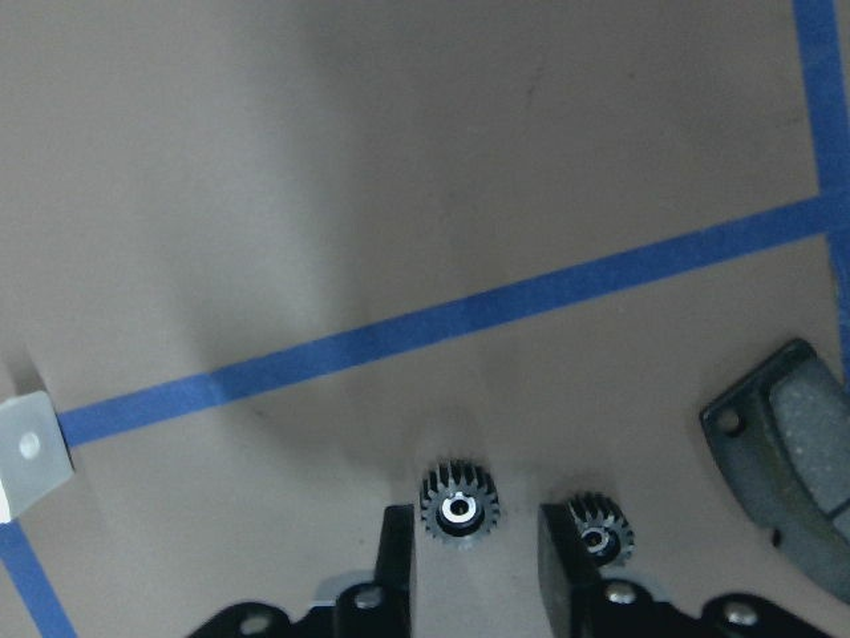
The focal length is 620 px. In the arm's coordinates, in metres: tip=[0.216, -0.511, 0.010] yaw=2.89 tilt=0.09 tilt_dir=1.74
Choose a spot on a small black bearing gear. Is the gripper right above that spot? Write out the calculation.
Small black bearing gear: at (458, 499)
Spot straight below the gripper: (472, 521)
Error right in the image: about -0.004 m
Error up in the image: about 0.006 m
Image right, in the arm's axes = (cos(yaw), sin(yaw)) = (cos(2.89), sin(2.89)) = (-0.969, 0.249)
Image up, in the arm's axes = (-sin(yaw), cos(yaw)) = (-0.249, -0.969)
Move = error right * image right + error up * image up = -0.004 * (-0.969, 0.249) + 0.006 * (-0.249, -0.969) = (0.002, -0.007) m
New position = tip + move = (0.216, -0.511) + (0.002, -0.007) = (0.218, -0.518) m
Distance to move = sqrt(0.002^2 + (-0.007)^2) = 0.007 m
Lined up (within 0.02 m)? 0.007 < 0.02, so yes
